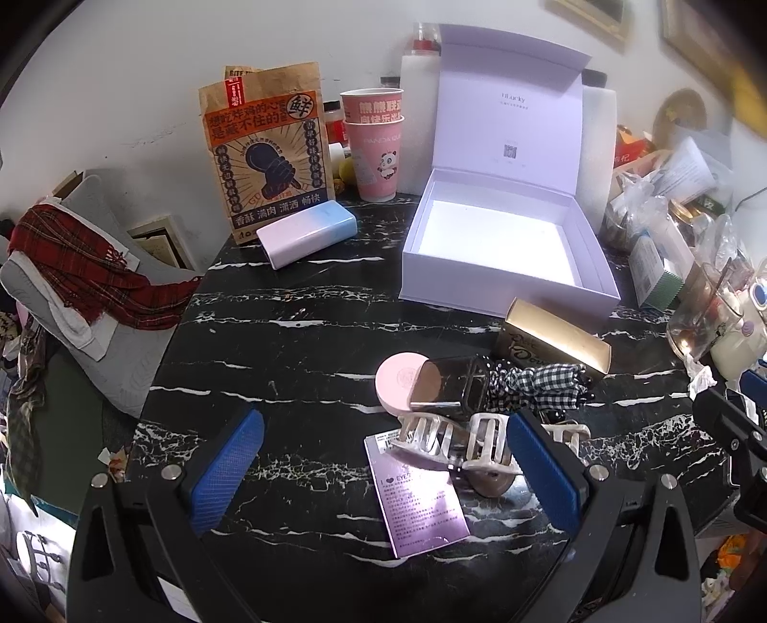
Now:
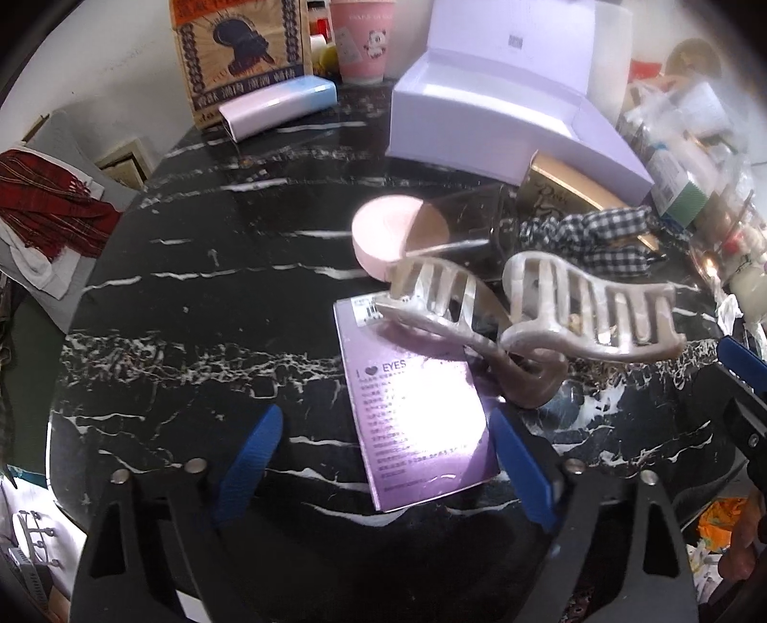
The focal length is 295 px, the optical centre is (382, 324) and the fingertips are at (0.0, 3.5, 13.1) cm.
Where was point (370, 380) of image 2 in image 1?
[389, 486]
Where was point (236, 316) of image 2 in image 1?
[296, 435]
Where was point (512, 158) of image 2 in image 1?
[498, 297]
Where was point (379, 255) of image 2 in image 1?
[394, 405]
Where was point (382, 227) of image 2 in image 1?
[395, 382]
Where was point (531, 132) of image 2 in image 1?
[513, 279]
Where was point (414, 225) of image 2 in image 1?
[418, 380]
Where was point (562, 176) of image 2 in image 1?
[531, 324]
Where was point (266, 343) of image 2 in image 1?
[320, 456]
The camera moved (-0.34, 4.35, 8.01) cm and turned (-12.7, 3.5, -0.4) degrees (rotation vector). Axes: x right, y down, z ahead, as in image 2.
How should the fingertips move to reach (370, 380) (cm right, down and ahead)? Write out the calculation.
In image 1: (389, 486)
Lens distortion: too large to triangulate
Depth ≈ 11.6 cm
Right of the camera = (x − centre x) × depth / focal length = (370 − 382) × 11.6 / 295 = -0.5 cm
Down from the camera = (y − centre y) × depth / focal length = (380 − 324) × 11.6 / 295 = 2.2 cm
Offset = (right, down, depth) − fingertips = (-0.5, 2.2, 11.6) − (0.0, 3.5, 13.1) = (-0.5, -1.3, -1.5) cm
Would the fingertips close on that exact spot? maybe
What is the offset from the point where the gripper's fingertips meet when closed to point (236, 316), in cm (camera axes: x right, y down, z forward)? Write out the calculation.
In image 1: (296, 435)
Lens distortion: too large to triangulate
Depth ≈ 14.6 cm
Right of the camera ≈ -7.9 cm
Down from the camera ≈ -0.4 cm
Offset = (right, down, depth) − fingertips = (-7.9, -0.4, 14.6) − (0.0, 3.5, 13.1) = (-7.9, -3.9, 1.5) cm
Would the fingertips close on that exact spot? no
